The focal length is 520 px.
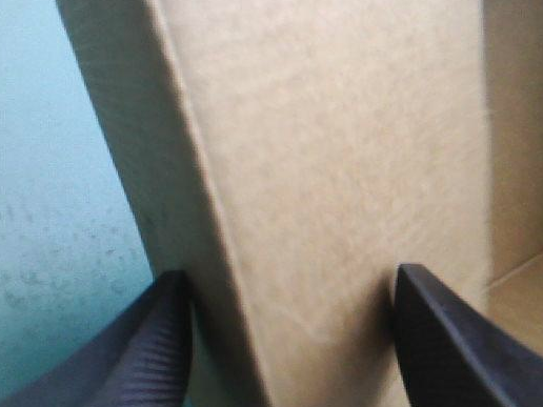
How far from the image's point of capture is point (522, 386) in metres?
0.07

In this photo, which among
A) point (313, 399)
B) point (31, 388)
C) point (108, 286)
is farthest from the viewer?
point (108, 286)

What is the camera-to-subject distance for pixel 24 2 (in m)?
0.42

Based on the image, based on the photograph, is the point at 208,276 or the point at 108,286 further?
the point at 108,286

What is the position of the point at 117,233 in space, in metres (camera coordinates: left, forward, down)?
(0.107, 0.369, 0.021)

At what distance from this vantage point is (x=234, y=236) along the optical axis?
3.42 inches

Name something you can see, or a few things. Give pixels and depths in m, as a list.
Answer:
- box (335, 153): 0.103 m

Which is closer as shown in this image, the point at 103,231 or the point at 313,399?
the point at 313,399

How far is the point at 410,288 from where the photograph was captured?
0.346 ft

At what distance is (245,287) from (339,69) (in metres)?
0.05

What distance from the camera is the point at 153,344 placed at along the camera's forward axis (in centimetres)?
9.2

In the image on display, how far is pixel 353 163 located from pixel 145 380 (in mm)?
56

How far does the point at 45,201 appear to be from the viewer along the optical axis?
356mm

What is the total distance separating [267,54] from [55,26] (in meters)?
0.39

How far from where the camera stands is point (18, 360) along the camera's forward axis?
0.31m

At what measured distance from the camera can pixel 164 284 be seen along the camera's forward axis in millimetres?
107

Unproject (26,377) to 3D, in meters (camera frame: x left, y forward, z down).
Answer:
(0.137, 0.307, 0.097)

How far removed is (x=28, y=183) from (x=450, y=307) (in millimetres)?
327
